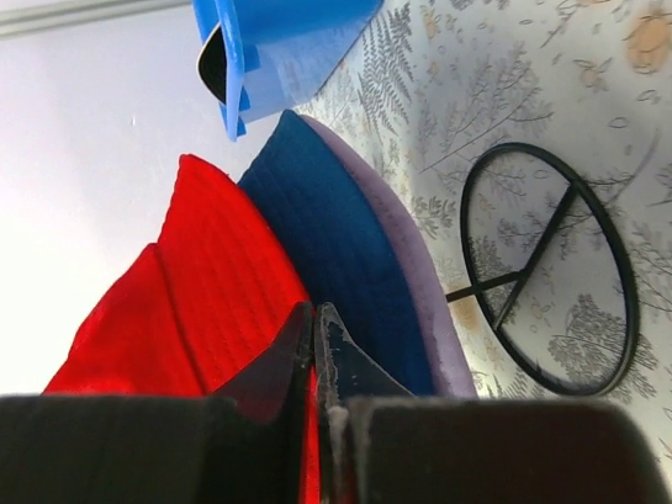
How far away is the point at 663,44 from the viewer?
0.16m

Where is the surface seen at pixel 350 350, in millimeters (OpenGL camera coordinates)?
(3, -20, -98)

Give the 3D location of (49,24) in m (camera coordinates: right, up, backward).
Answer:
(-0.480, 0.383, -0.777)

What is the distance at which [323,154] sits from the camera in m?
0.17

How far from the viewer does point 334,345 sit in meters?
0.10

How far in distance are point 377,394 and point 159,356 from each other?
0.16 meters

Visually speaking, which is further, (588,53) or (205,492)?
(588,53)

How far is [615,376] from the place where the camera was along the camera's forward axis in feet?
0.75

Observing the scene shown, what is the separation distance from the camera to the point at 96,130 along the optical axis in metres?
0.82

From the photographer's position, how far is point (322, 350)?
0.10 metres

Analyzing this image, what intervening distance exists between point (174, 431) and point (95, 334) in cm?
18.1

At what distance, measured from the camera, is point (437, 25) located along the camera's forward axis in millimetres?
301

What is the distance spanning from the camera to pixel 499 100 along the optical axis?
26.0cm

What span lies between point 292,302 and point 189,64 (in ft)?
2.67

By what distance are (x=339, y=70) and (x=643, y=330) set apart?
1.342ft

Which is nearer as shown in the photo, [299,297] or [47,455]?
[47,455]

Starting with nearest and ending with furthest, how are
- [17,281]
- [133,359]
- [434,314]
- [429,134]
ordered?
[434,314], [133,359], [429,134], [17,281]

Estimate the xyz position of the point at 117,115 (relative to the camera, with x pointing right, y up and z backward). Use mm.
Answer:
(-384, 241, -827)

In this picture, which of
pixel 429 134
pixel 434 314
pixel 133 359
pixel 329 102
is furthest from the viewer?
pixel 329 102

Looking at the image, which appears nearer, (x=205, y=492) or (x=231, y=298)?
(x=205, y=492)

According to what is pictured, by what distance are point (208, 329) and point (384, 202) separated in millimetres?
76

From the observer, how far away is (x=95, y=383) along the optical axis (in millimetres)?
180

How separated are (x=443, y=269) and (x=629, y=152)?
8.43 inches
